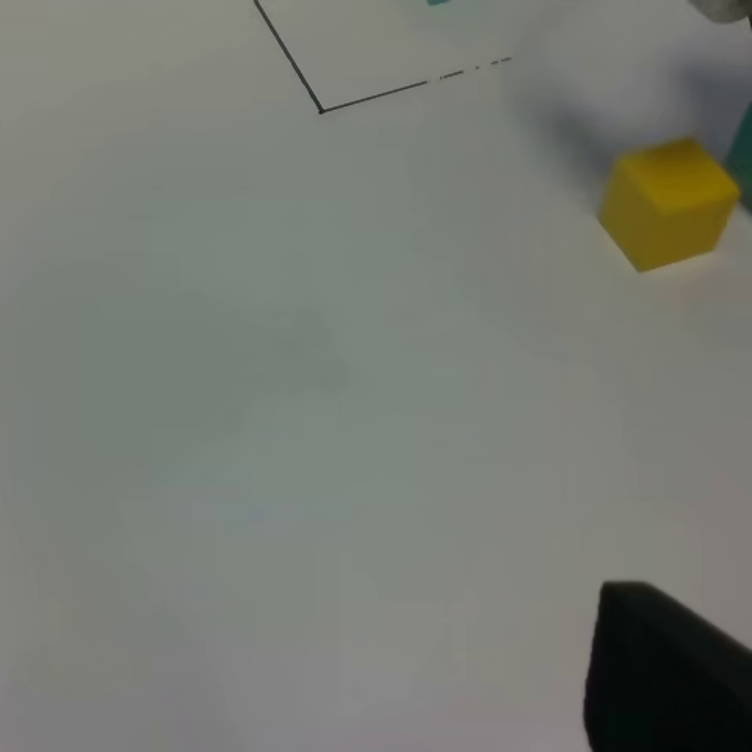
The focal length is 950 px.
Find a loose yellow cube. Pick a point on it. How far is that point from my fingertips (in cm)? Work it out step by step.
Where the fingertips would meet: at (285, 613), depth ≈ 12.4 cm
Loose yellow cube: at (669, 202), depth ≈ 41.4 cm
Forward = object depth - fingertip depth = 41.4 - 12.4 = 29.0 cm
Right of the fingertips ≈ 17.4 cm
Down from the fingertips ≈ -10.7 cm
Straight-line distance = √(forward² + right² + down²) = √(29.0² + 17.4² + (-10.7)²) = 35.5 cm
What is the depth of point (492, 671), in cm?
32.5
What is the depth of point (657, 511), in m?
0.36
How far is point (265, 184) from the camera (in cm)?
47.3
